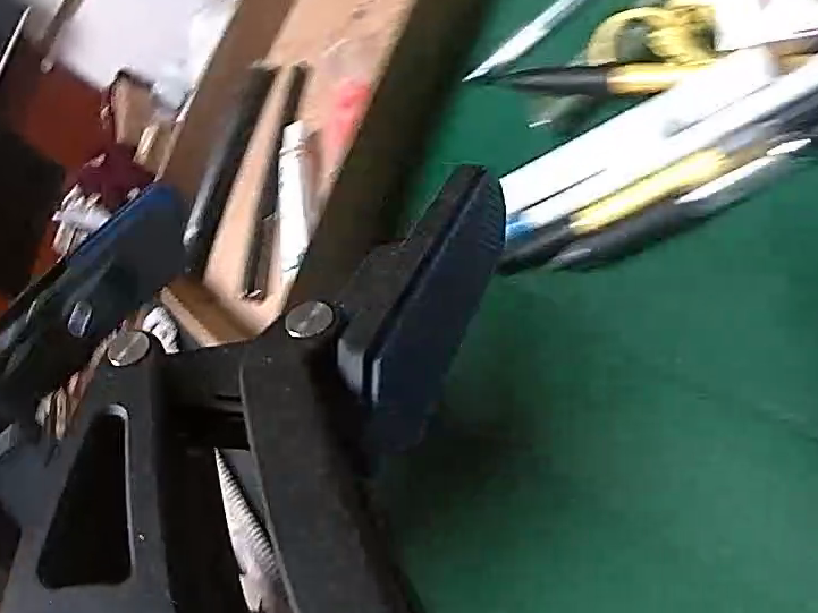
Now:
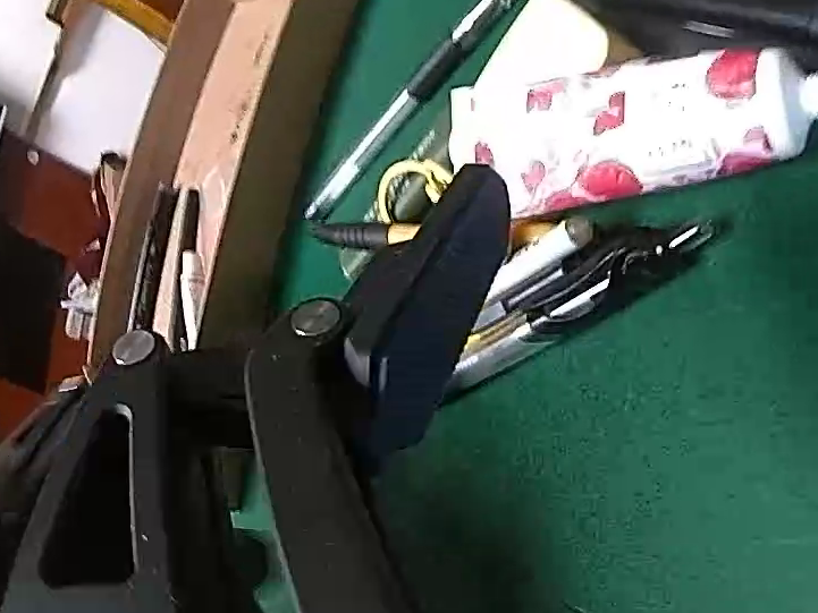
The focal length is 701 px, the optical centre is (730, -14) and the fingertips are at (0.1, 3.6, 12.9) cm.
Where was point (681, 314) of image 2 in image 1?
out of view
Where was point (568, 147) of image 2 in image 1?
out of view
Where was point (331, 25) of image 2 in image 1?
out of view
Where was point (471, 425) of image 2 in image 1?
[698, 256]
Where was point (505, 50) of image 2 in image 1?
out of view
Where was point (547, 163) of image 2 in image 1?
out of view
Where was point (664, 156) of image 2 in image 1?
out of view
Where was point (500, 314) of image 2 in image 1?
[751, 137]
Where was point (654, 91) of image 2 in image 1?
out of view
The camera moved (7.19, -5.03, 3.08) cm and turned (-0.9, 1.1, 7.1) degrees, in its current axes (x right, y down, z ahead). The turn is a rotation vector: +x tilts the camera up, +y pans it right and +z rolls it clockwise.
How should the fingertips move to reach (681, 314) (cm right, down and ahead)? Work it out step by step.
Same point in image 1: out of view, so can't triangulate
Estimated depth ≈ 15.6 cm
Right of the camera ≈ -1.2 cm
Down from the camera ≈ 8.0 cm
Offset = (right, down, depth) - fingertips = (-1.2, 8.0, 15.6) - (0.1, 3.6, 12.9) = (-1.3, 4.4, 2.7) cm
Between the fingers? no
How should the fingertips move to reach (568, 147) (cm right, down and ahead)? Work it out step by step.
Same point in image 1: out of view, so can't triangulate
Estimated depth ≈ 16.5 cm
Right of the camera = (x - centre x) · depth / focal length = (568 - 730) · 16.5 / 701 = -3.8 cm
Down from the camera = (y - centre y) · depth / focal length = (147 - (-14)) · 16.5 / 701 = 3.8 cm
Offset = (right, down, depth) - fingertips = (-3.8, 3.8, 16.5) - (0.1, 3.6, 12.9) = (-3.9, 0.2, 3.6) cm
Between the fingers? no
